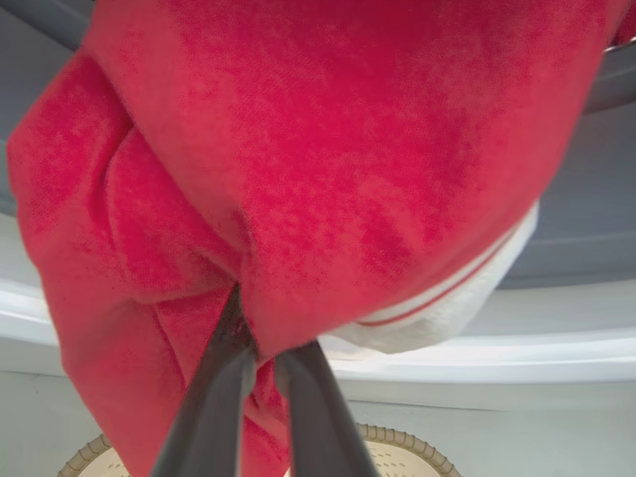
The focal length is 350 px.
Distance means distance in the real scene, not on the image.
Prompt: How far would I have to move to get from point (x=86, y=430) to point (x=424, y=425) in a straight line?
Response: 35.0 cm

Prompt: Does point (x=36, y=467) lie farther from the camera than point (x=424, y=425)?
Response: Nope

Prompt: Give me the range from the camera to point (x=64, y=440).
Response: 26.3 cm

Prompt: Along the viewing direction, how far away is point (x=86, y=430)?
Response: 27.0 cm

